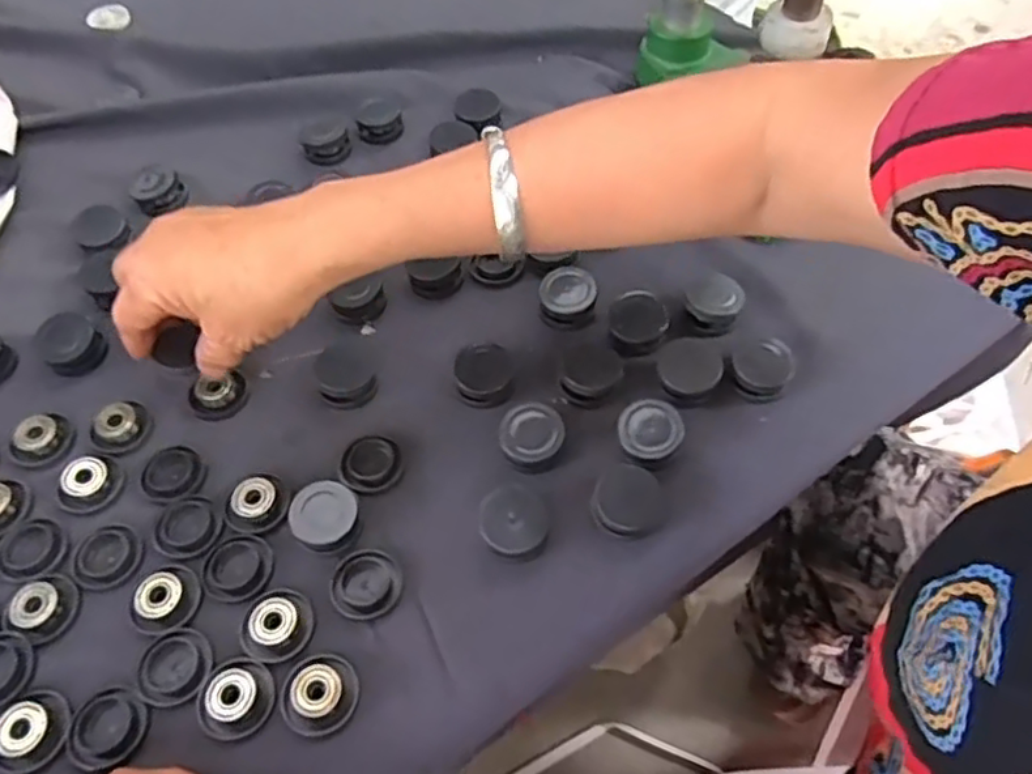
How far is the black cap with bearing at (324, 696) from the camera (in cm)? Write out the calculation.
Endpoints: (320, 655), (320, 738)
Physical size ≈ 3.7 cm
Apparent size = 738 - 655 = 83 px
Focal length ≈ 780 px
Depth = focal length * physical size / apparent size = 780 * 3.7 / 83 = 34.8 cm
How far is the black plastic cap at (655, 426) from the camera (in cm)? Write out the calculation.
Endpoints: (617, 430), (685, 430)
Physical size ≈ 3.5 cm
Apparent size = 685 - 617 = 68 px
Depth = focal length * physical size / apparent size = 780 * 3.5 / 68 = 40.1 cm
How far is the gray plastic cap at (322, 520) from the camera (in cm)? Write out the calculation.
Endpoints: (287, 515), (358, 515)
Physical size ≈ 3.5 cm
Apparent size = 358 - 287 = 71 px
Depth = focal length * physical size / apparent size = 780 * 3.5 / 71 = 38.5 cm
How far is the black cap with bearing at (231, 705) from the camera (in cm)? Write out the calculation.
Endpoints: (236, 658), (236, 740)
Physical size ≈ 3.6 cm
Apparent size = 740 - 658 = 82 px
Depth = focal length * physical size / apparent size = 780 * 3.6 / 82 = 34.2 cm
